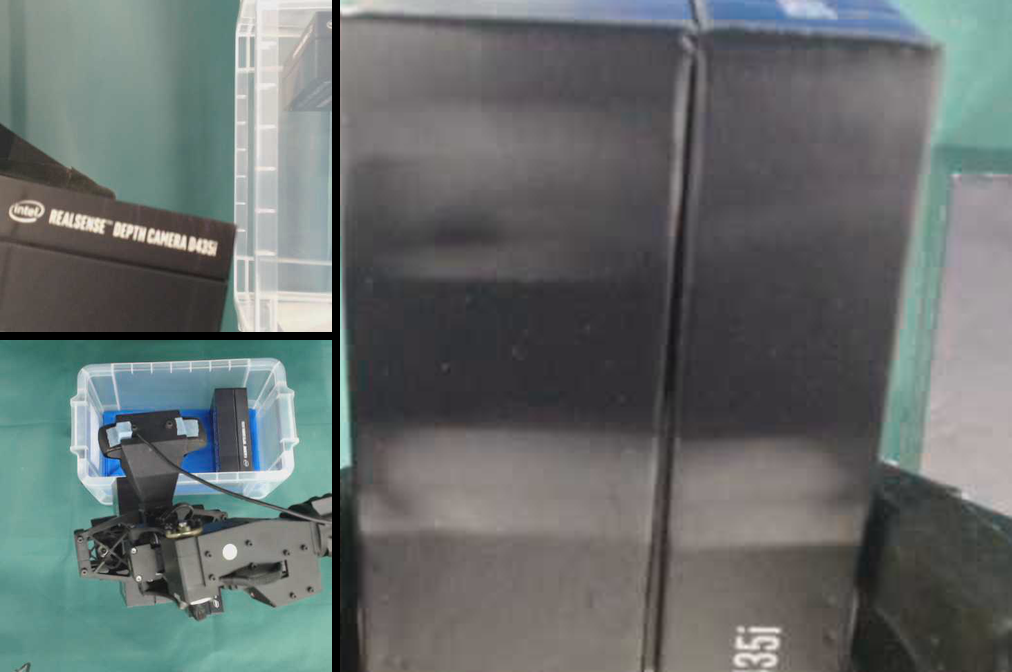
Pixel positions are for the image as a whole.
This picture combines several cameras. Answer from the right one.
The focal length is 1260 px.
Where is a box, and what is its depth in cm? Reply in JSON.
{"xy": [621, 404], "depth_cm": 11.1}
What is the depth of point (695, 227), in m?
0.104
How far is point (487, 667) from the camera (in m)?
0.123
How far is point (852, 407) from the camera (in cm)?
11.3
